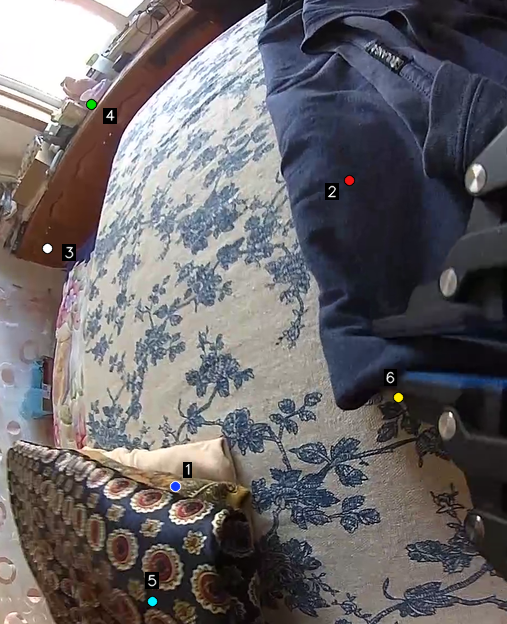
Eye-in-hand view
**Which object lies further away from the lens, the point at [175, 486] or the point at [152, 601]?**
the point at [175, 486]

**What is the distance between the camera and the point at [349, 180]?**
5.8 in

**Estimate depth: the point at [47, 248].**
74.4 in

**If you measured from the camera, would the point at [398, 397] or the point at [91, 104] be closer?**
the point at [398, 397]

